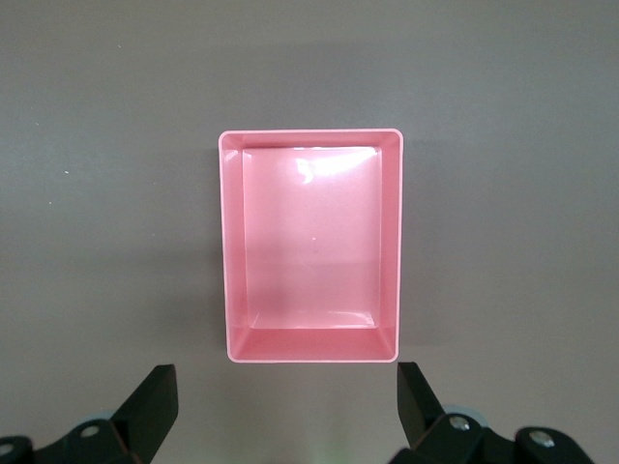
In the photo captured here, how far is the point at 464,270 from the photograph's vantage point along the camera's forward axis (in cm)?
60.5

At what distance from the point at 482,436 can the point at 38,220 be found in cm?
71.3

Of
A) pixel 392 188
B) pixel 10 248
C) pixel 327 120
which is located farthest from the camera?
pixel 10 248

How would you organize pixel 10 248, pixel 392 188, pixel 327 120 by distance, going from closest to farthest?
pixel 392 188, pixel 327 120, pixel 10 248

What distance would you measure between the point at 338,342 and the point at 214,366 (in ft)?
0.73

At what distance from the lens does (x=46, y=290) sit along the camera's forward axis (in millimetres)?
624

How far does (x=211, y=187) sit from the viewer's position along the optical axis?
1.954 feet

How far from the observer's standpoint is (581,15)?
549mm

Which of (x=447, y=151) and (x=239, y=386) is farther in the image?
(x=239, y=386)

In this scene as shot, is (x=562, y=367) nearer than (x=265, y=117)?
No

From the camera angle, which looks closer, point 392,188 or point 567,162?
point 392,188

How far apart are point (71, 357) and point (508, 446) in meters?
0.73

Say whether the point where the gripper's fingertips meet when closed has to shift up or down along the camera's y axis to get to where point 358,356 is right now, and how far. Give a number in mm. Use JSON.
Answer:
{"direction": "down", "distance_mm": 116}

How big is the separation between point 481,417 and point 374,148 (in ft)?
1.62

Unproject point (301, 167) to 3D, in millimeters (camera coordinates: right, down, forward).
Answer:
(-16, -103, 589)

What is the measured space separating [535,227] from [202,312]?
55.8 centimetres

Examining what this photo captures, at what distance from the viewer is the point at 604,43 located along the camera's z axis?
21.80 inches

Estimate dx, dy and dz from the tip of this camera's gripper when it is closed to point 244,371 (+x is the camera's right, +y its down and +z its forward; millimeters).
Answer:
(-104, 176, 473)

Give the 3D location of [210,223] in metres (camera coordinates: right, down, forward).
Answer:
(-0.163, -0.016, 0.604)

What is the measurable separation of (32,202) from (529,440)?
72.9 centimetres

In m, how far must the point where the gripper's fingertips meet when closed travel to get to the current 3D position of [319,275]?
0.45

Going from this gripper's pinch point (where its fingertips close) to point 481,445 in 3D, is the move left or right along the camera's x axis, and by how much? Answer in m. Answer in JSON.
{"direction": "right", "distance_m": 0.055}

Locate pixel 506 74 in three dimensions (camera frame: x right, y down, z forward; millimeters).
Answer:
(295, -241, 563)

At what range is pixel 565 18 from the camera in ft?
1.81

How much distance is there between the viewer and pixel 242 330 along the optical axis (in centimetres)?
59.1

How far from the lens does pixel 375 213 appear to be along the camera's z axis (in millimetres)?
596

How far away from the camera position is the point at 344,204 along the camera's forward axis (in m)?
0.59
